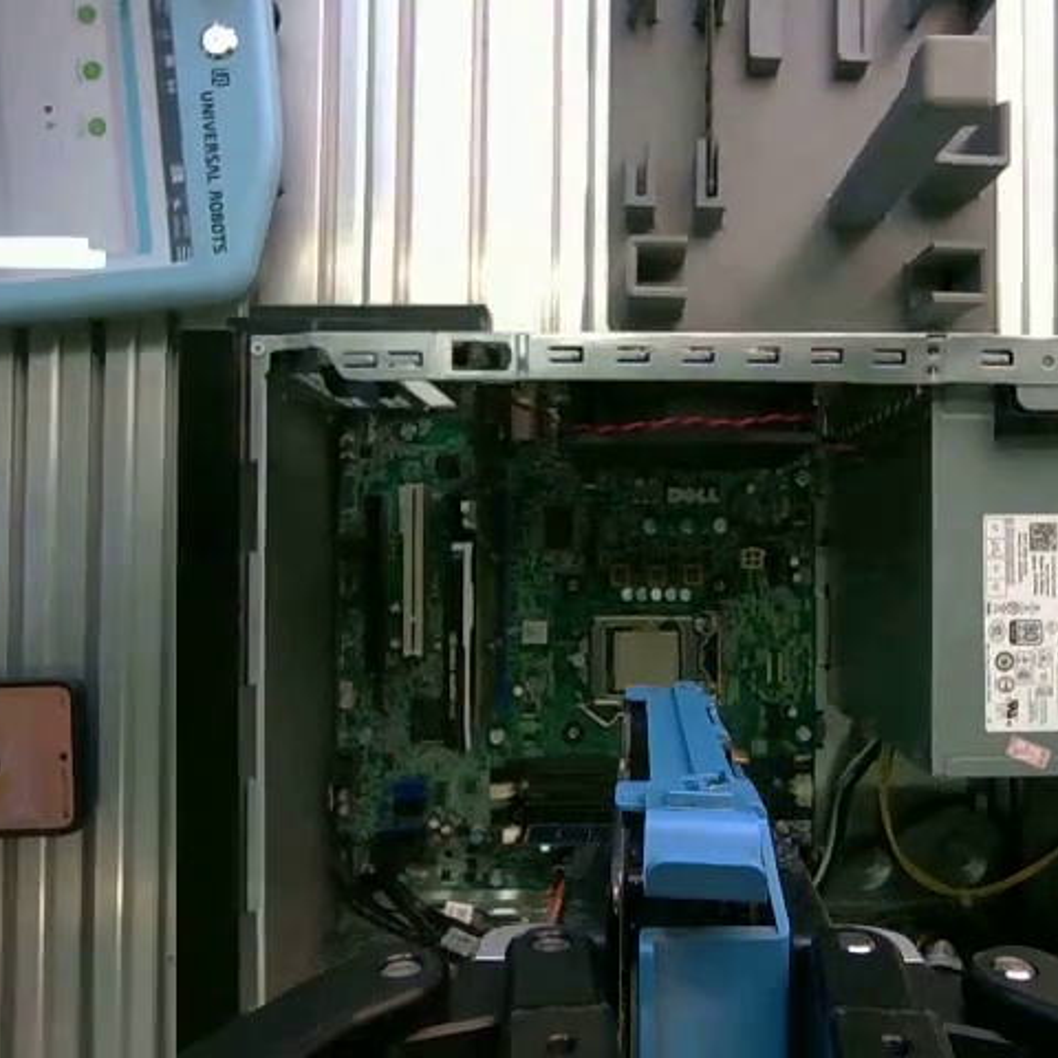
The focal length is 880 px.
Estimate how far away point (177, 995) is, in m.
0.281
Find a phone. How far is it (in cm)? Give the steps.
Location: (5, 739)
Opposite edges: (3, 685), (7, 835)
Apparent span = sqrt((7 - 3)^2 + (835 - 685)^2) = 150 px
Real span: about 7.6 cm
Depth = focal length * real span / apparent span = 880 * 7.6 / 150 = 44.6 cm
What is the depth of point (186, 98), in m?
0.420
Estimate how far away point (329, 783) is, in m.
0.420
